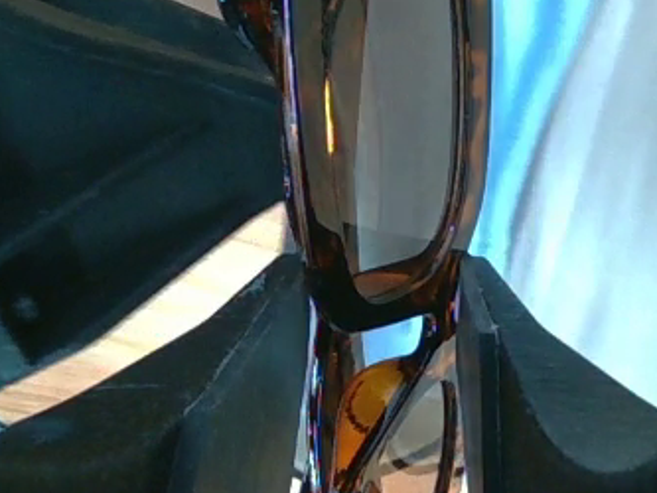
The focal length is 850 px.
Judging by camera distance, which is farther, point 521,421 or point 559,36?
point 559,36

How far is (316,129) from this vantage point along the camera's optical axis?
0.366 ft

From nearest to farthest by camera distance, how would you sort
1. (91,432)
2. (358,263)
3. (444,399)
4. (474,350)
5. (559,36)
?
1. (91,432)
2. (474,350)
3. (358,263)
4. (444,399)
5. (559,36)

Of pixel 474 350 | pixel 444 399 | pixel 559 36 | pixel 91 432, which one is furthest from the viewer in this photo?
pixel 559 36

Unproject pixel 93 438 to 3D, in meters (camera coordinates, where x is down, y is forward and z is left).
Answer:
(0.016, 0.076, 0.019)

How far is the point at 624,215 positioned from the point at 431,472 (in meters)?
0.079

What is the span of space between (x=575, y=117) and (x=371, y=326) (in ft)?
0.282

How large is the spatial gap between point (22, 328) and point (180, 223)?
0.033m

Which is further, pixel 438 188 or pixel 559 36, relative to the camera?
pixel 559 36

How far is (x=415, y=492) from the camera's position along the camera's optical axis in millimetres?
152

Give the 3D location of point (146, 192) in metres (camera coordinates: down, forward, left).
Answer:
(-0.010, 0.162, 0.033)

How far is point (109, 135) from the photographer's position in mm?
155

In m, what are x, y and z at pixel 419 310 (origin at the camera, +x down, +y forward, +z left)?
(0.010, 0.136, -0.015)

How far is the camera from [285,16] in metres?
0.102

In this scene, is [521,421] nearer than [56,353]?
Yes

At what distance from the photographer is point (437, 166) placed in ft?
0.421

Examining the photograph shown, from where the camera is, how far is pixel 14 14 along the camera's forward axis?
0.439 feet

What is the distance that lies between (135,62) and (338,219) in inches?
2.04

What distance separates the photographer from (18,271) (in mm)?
154

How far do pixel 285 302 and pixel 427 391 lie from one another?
0.035 metres

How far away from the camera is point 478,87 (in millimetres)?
128

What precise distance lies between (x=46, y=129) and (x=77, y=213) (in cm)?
1.6

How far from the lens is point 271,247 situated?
258 mm
